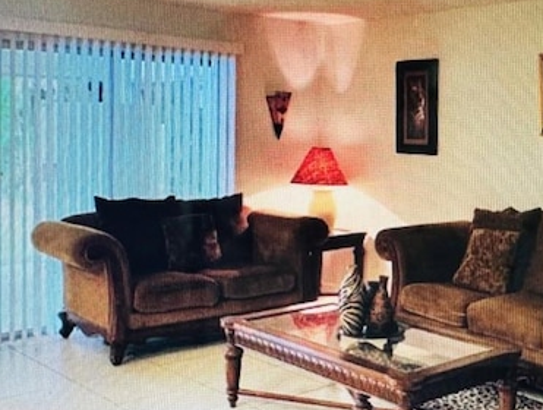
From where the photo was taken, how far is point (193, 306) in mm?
4555

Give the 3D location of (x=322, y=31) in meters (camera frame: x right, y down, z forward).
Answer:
(0.39, -1.34, 5.95)

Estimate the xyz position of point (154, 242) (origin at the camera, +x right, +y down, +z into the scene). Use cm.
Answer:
(-70, 22, 480)

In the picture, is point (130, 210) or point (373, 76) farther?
point (373, 76)

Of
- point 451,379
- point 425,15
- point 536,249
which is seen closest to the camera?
point 451,379

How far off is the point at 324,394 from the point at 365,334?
0.58 m

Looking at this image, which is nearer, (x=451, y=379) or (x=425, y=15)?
(x=451, y=379)

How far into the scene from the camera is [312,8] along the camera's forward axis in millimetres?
5168

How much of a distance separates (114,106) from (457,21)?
90.3 inches

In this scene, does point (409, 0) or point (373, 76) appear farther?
point (373, 76)

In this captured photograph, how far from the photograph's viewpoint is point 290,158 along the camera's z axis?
5.99 m

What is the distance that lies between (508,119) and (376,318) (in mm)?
2037

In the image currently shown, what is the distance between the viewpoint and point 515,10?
4.70m

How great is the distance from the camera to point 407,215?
5.47 meters

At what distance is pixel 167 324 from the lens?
4.48 m

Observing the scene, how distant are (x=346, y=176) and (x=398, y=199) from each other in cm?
53

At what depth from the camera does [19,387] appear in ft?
13.0

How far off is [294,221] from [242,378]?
1.20m

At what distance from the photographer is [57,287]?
4.98 metres

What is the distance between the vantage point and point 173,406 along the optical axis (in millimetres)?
3703

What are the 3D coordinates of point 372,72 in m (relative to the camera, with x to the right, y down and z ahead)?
(0.74, -0.97, 5.65)

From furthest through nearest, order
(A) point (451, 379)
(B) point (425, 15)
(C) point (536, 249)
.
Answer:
(B) point (425, 15) > (C) point (536, 249) > (A) point (451, 379)

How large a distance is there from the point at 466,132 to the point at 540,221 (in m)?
0.90
